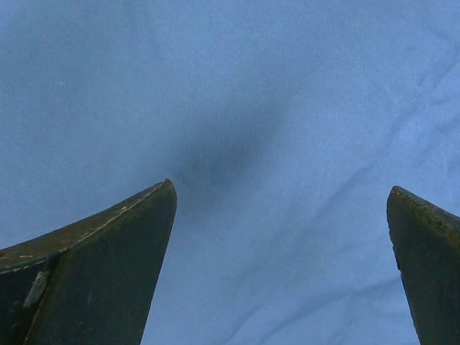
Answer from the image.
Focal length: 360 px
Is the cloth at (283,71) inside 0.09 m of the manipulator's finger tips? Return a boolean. False
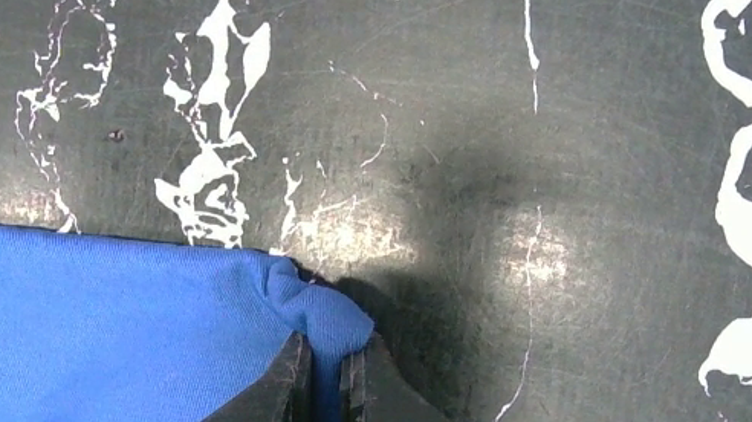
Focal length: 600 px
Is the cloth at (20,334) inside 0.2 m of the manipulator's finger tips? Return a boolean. True
